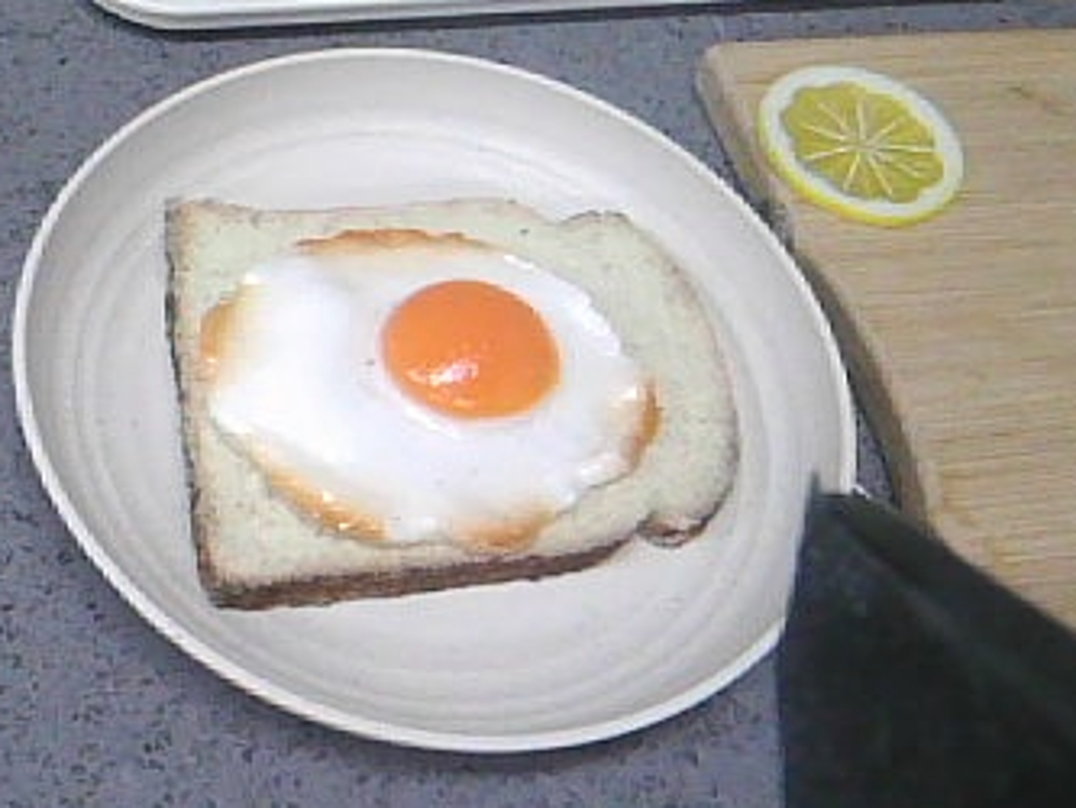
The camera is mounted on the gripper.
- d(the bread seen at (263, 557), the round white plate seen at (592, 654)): 0.077 m
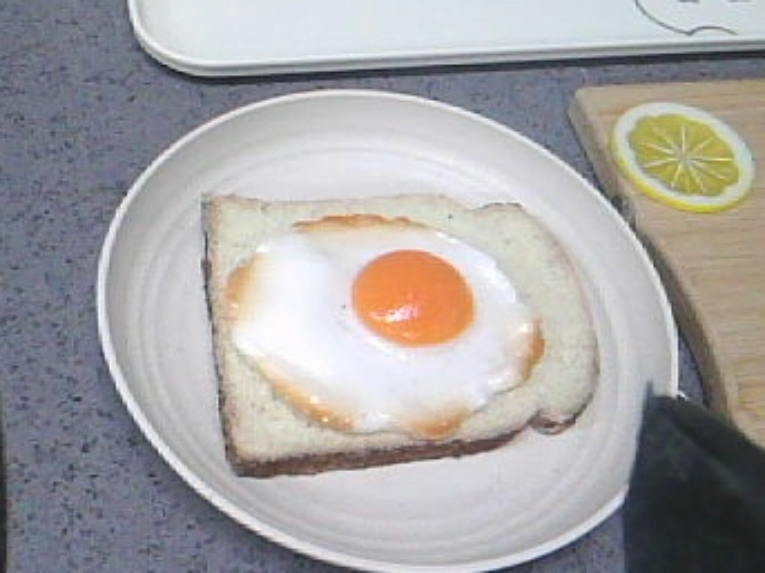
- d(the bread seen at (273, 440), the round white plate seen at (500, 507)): 0.077 m
